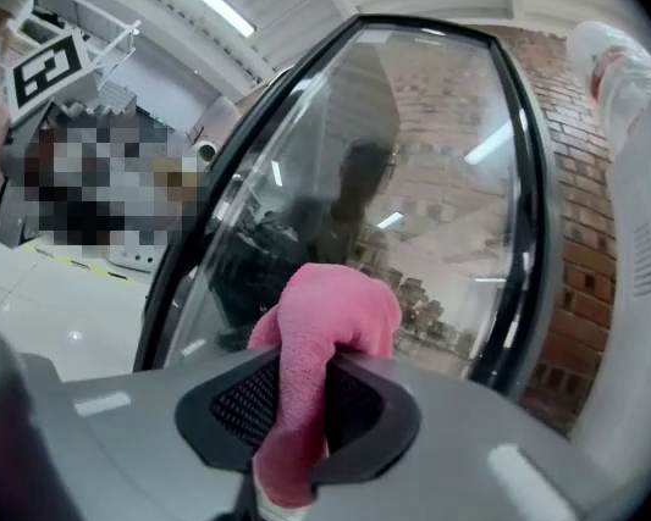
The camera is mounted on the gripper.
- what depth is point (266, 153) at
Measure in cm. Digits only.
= 21.8
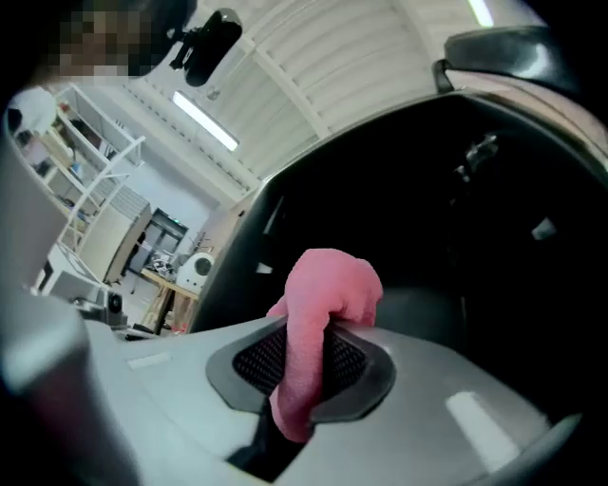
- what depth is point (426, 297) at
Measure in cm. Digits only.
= 24.3
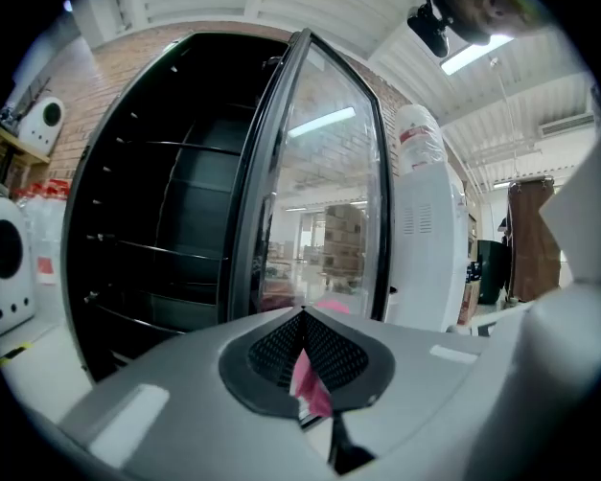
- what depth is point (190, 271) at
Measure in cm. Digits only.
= 40.6
